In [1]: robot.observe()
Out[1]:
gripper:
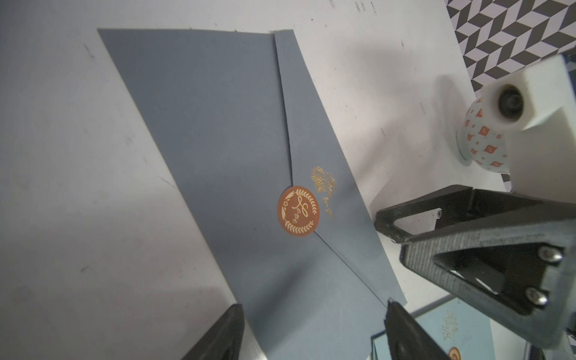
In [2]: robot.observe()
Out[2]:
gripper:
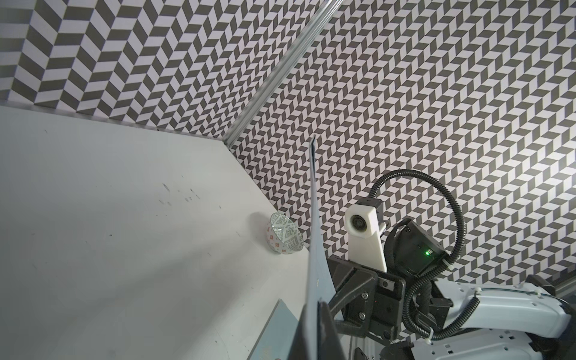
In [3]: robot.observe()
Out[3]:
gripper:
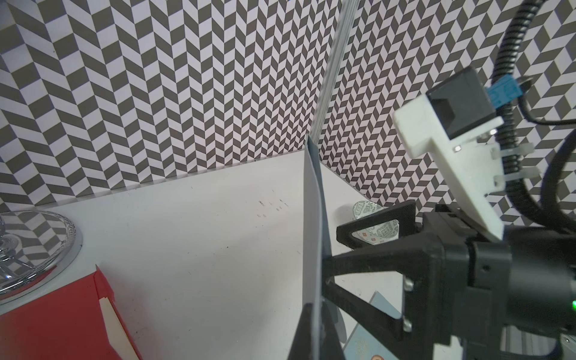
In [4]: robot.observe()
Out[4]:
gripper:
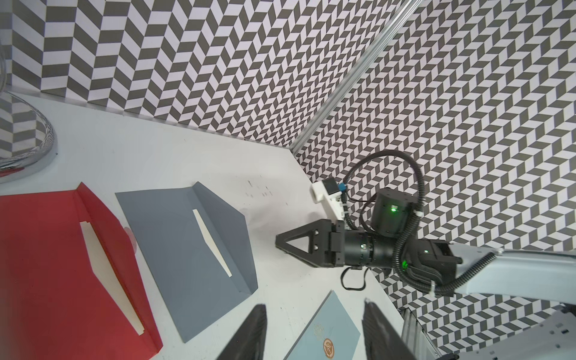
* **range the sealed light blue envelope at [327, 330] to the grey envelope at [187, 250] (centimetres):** 30.5
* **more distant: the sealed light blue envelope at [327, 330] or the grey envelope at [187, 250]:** sealed light blue envelope
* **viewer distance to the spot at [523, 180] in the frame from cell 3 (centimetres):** 12.0
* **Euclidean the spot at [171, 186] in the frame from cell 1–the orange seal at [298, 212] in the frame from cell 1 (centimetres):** 7.3
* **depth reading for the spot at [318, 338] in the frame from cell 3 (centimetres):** 6.9
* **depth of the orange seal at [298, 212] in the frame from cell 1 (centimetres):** 13.5
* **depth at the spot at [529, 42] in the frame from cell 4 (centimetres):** 50.7
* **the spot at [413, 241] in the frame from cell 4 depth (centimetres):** 31.4
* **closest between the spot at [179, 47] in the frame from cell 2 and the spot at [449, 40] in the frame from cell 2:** spot at [179, 47] in the frame from cell 2
